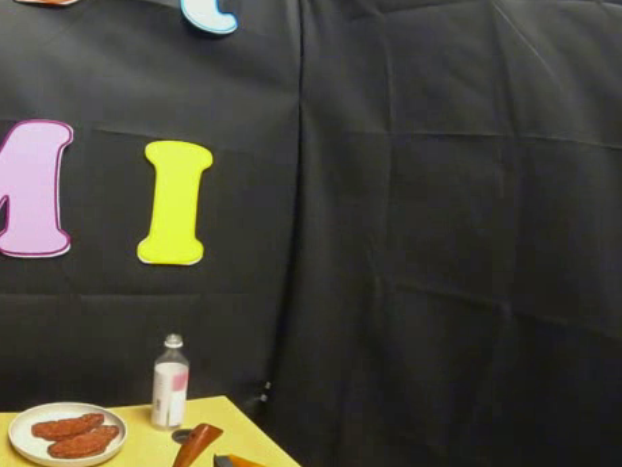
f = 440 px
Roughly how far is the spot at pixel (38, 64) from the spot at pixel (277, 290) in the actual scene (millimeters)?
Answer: Approximately 859 millimeters.
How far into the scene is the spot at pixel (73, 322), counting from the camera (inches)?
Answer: Somewhere near 30.4 inches.
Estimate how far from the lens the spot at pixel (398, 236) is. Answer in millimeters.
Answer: Roughly 1050 millimeters.
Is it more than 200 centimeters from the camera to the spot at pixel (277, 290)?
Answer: no
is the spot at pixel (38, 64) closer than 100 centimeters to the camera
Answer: yes
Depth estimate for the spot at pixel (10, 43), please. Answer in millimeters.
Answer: About 660 millimeters.
